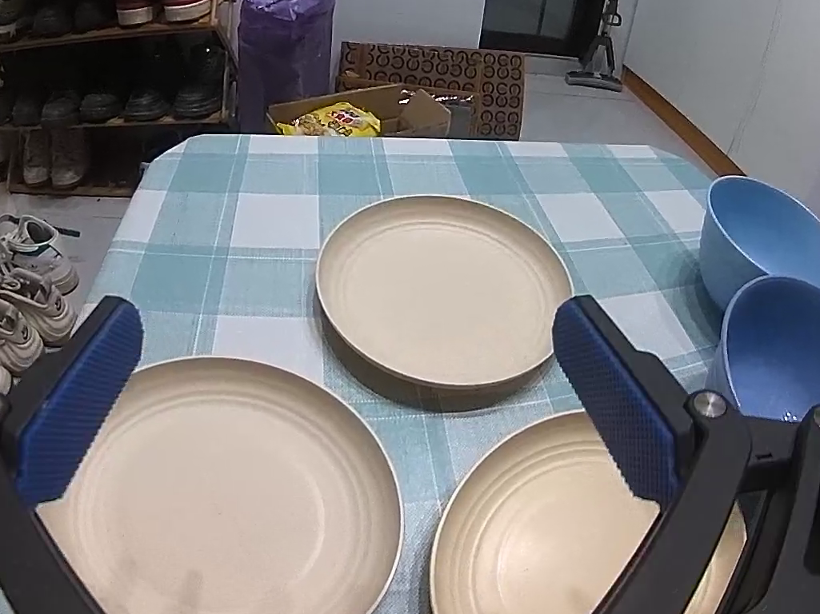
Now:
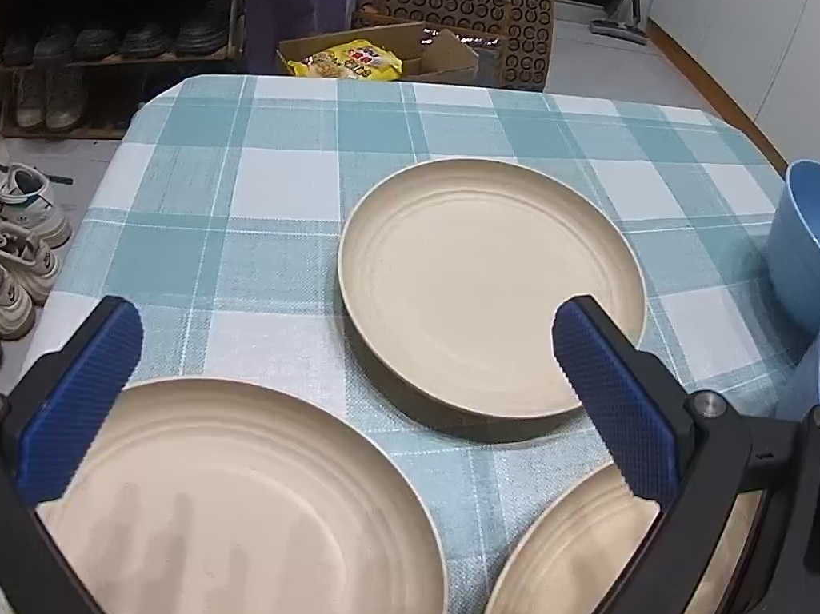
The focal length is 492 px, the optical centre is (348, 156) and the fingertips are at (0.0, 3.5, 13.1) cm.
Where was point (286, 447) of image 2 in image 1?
[276, 412]
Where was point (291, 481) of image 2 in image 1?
[278, 440]
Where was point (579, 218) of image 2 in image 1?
[520, 240]
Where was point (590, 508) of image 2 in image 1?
[529, 462]
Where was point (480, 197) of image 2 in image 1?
[434, 227]
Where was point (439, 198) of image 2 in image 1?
[400, 228]
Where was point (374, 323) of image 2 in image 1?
[347, 321]
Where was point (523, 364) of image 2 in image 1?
[470, 350]
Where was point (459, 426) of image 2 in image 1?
[415, 398]
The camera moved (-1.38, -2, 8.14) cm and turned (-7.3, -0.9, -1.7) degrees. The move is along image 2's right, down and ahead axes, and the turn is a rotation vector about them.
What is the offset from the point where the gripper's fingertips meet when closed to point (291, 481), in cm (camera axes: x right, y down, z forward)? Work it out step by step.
Match in image 1: (278, 440)
Lens distortion: too large to triangulate
Estimated depth: about 19.0 cm
Right of the camera: about -2.6 cm
Down from the camera: about 15.1 cm
Offset = (right, down, depth) - fingertips = (-2.6, 15.1, 19.0) - (0.0, 3.5, 13.1) = (-2.6, 11.6, 5.9) cm
Between the fingers? no
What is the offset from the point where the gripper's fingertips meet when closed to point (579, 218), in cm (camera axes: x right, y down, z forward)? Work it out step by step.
Match in image 1: (520, 240)
Lens distortion: too large to triangulate
Estimated depth: about 32.2 cm
Right of the camera: about 16.5 cm
Down from the camera: about 4.5 cm
Offset = (right, down, depth) - fingertips = (16.5, 4.5, 32.2) - (0.0, 3.5, 13.1) = (16.5, 1.0, 19.1) cm
Between the fingers? no
